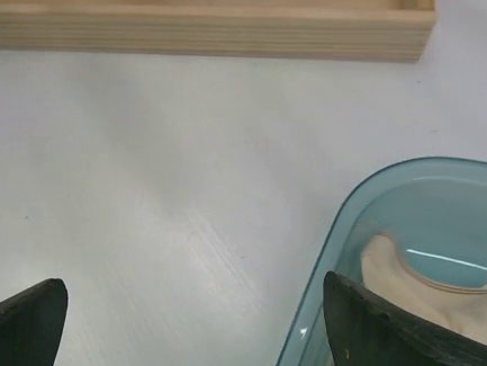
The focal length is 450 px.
how far is the blue bowl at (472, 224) off the gripper centerline, left or right? Use inches. Roughly is fine. Right 8 in.
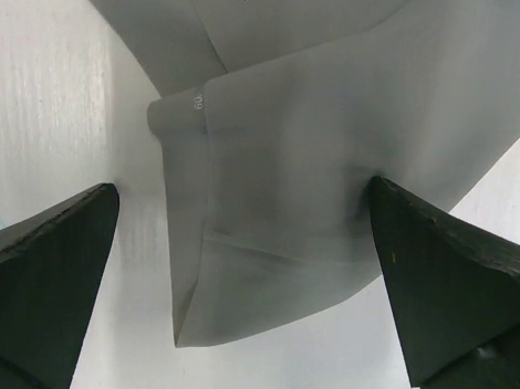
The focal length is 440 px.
how far is the pale grey cloth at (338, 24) off the gripper centerline, left or right? Use inches. Roughly is fine. Right 1 in.
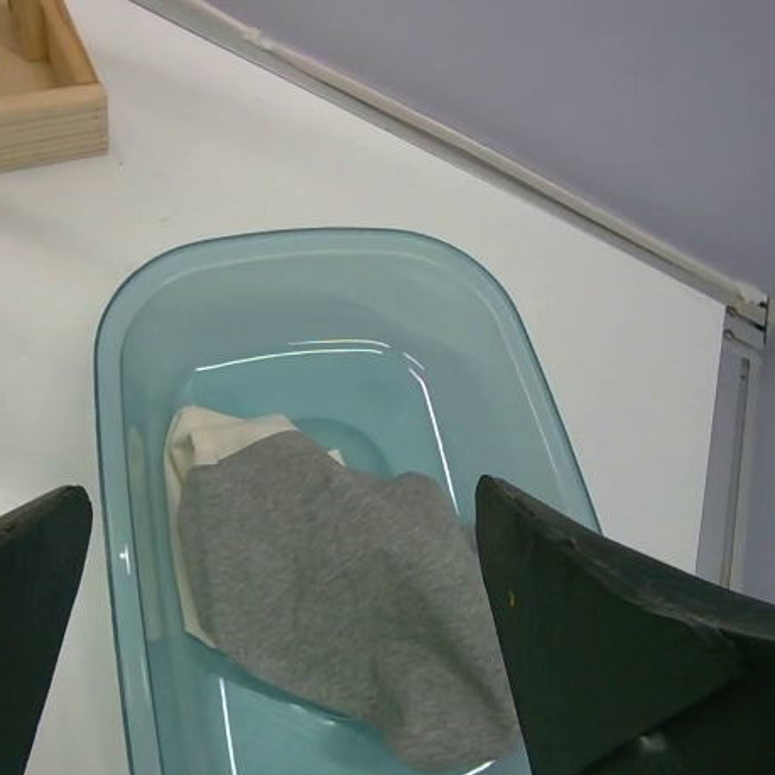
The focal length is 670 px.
how far is the pale grey cloth at (336, 574) off the gripper centerline, left or right? Use inches. Roughly is fine. Right 1 in.
